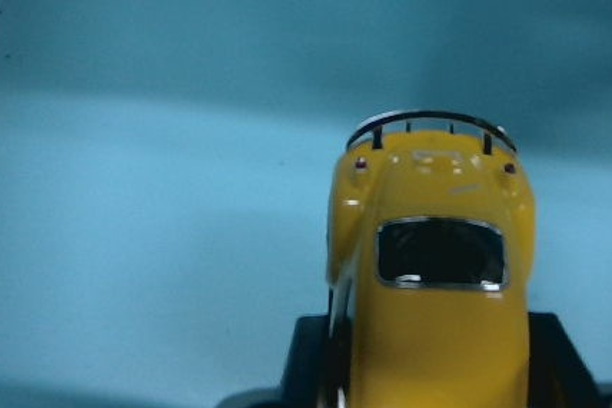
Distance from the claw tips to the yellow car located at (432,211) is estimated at 0.044 meters.
